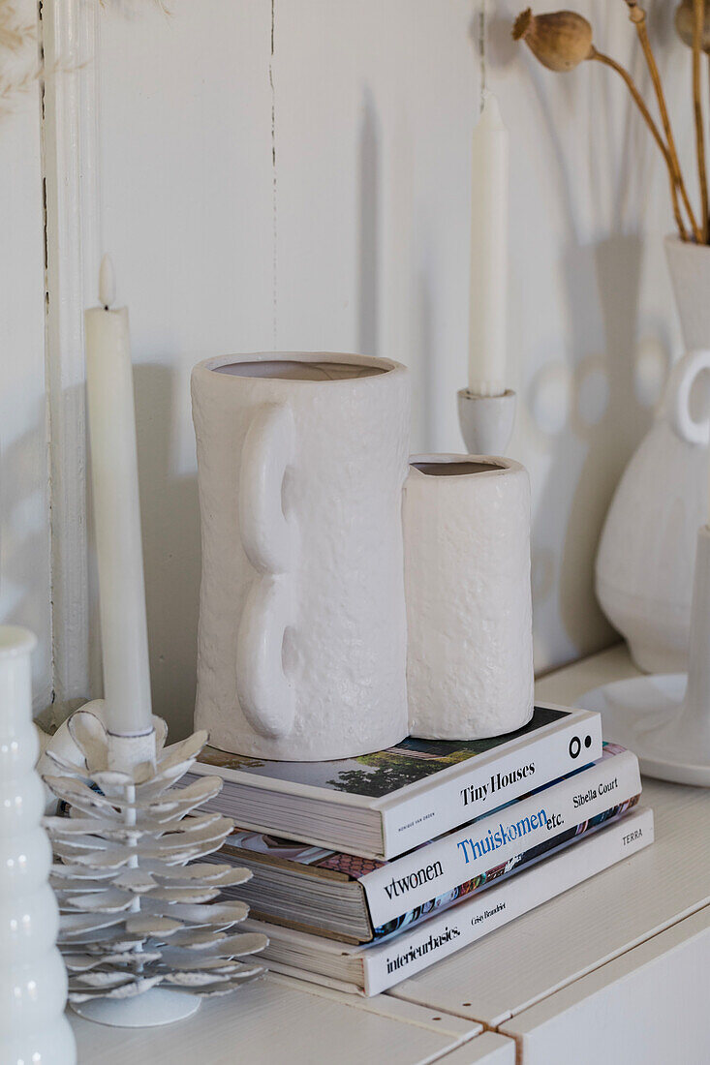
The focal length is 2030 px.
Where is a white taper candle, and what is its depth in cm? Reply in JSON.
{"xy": [116, 512], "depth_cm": 90.2}
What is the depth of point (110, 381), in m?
0.89
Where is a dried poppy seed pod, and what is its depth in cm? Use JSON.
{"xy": [555, 39], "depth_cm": 132.8}
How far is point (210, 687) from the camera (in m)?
1.06
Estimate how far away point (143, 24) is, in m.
1.09
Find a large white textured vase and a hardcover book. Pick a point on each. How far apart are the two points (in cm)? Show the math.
Large white textured vase: at (300, 554), depth ≈ 101.9 cm
Hardcover book: at (430, 865), depth ≈ 98.7 cm
Offset across the image ≈ 16.3 cm
Depth offset = 101.9 − 98.7 = 3.2 cm
Distance = √(offset across the image² + depth offset²) = √(16.3² + 3.2²) = 16.6 cm
